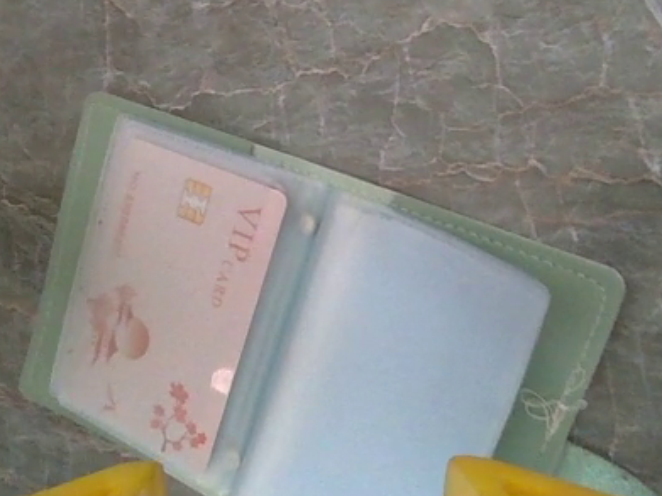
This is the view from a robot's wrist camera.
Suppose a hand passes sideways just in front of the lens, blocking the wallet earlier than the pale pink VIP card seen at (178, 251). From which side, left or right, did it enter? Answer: right
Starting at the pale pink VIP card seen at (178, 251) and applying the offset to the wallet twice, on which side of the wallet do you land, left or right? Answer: right
